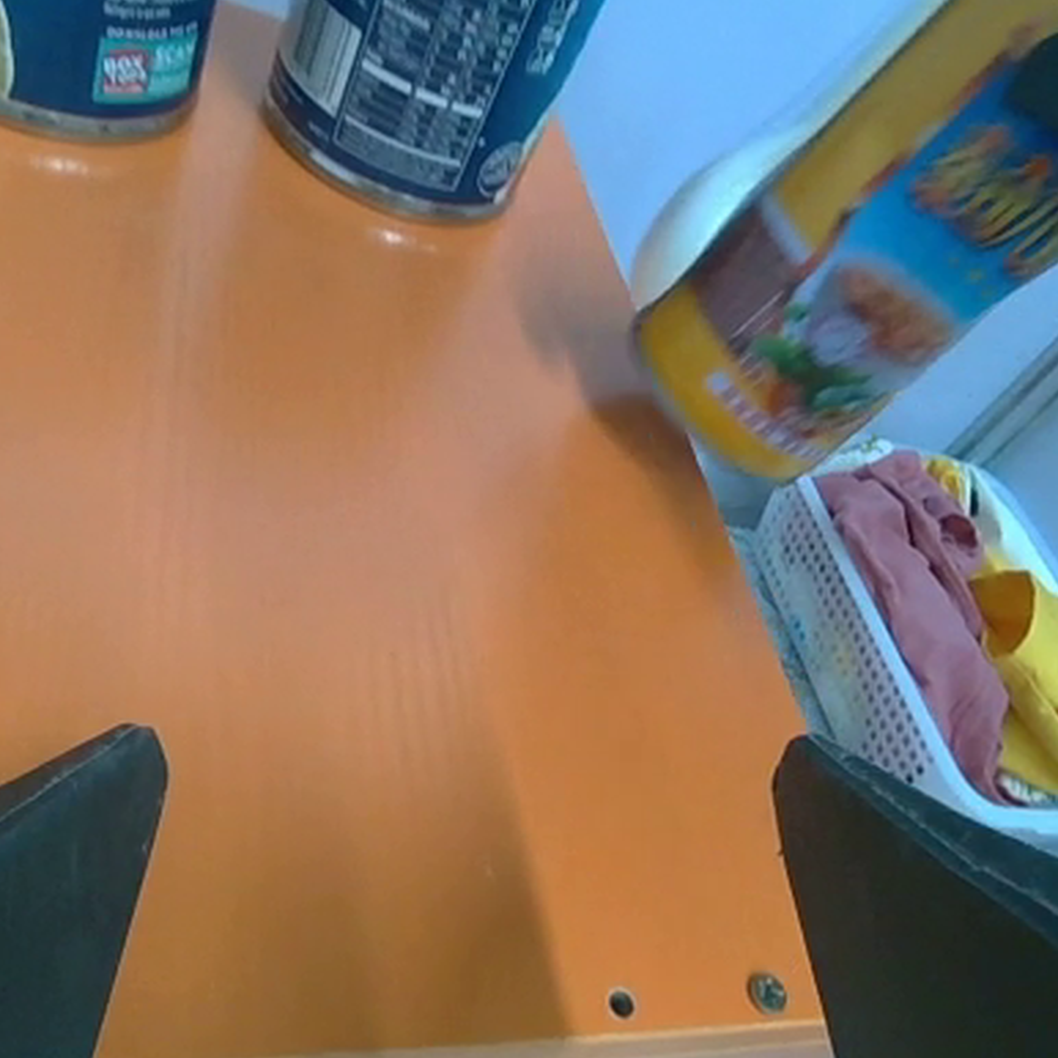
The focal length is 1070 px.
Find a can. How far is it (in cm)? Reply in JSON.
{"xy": [426, 61], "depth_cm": 27.6}
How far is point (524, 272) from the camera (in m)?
0.321
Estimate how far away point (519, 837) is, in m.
0.199
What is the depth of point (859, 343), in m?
0.242
